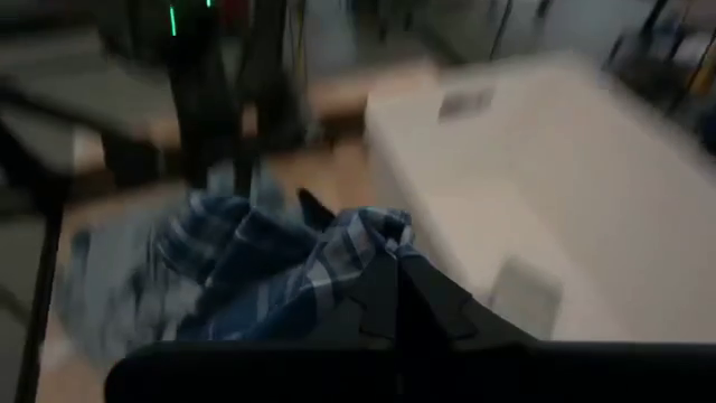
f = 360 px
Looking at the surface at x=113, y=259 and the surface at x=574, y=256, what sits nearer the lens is the surface at x=113, y=259.
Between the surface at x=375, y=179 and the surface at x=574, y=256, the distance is 329 mm.
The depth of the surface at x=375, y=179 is 463 mm.
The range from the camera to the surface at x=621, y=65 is 2011 mm.
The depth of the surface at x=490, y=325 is 62 mm.
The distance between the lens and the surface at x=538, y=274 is 529 mm.
